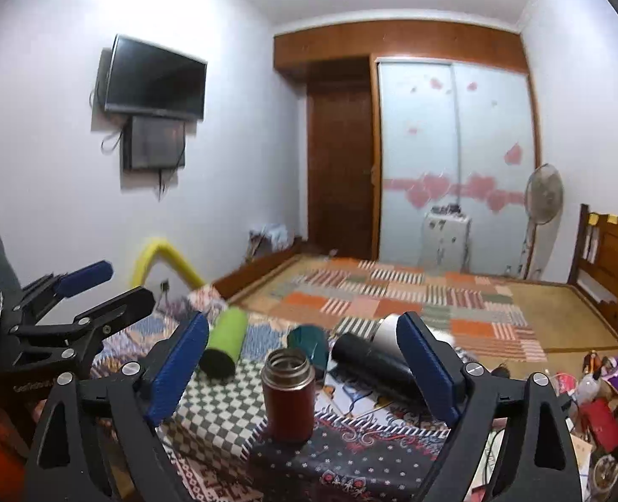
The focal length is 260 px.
The range from the camera to the surface at (107,252) is 102 cm.
Between the surface at (261,159) and the surface at (341,253), the one that comes first in depth is the surface at (261,159).
In camera coordinates, the surface at (305,199) has a depth of 314 cm.
The depth of the surface at (362,223) is 292 cm.
